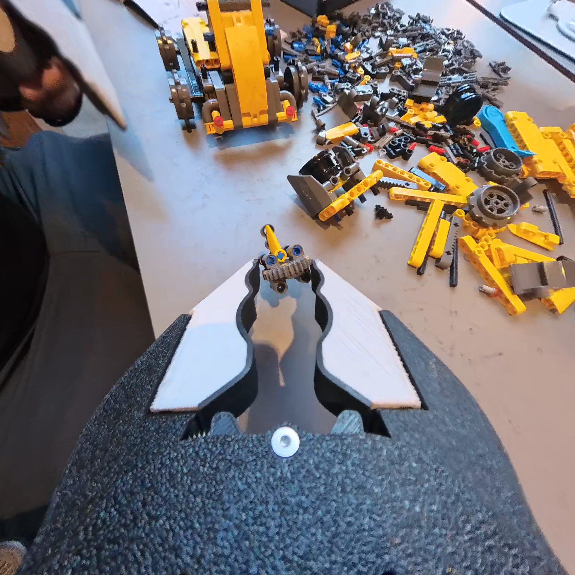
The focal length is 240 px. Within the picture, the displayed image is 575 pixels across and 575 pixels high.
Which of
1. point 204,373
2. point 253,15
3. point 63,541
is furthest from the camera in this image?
point 253,15

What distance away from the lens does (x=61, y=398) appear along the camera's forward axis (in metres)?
0.211

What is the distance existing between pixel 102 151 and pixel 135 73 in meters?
0.129

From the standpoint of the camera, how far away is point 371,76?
0.956 ft

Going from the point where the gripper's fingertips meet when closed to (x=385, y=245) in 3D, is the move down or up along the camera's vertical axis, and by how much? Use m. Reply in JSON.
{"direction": "up", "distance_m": 0.021}

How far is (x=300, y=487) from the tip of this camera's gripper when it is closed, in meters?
0.119

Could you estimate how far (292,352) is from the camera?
0.533ft

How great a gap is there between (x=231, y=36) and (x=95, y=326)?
0.278 meters

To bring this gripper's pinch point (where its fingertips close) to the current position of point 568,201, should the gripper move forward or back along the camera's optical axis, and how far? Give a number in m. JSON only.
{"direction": "forward", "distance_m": 0.085}

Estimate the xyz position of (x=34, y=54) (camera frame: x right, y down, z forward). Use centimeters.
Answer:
(-18.0, -16.6, 17.2)

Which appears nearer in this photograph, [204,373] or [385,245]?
[204,373]

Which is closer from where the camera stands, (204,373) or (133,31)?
(204,373)

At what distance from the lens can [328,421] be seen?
0.148m

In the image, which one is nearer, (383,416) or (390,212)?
(383,416)

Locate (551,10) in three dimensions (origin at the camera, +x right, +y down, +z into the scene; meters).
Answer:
(0.430, -0.450, 0.392)

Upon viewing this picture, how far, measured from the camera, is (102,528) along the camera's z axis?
40 millimetres

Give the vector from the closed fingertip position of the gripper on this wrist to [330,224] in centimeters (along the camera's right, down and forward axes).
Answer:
(3.7, -4.0, 5.3)

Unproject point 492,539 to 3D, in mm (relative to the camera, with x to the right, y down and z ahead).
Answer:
(34, 41, 39)

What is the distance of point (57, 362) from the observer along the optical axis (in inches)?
8.74

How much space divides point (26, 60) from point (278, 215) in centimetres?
20.6

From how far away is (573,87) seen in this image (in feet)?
1.060

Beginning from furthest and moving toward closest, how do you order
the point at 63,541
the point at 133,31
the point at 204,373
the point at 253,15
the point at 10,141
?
1. the point at 10,141
2. the point at 133,31
3. the point at 253,15
4. the point at 204,373
5. the point at 63,541

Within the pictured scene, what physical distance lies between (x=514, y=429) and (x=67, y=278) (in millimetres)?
409

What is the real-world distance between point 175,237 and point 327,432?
0.176 meters

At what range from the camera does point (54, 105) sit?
0.665ft

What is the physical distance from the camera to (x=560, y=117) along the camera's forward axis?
29.4 centimetres

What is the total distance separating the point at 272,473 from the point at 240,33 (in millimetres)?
266
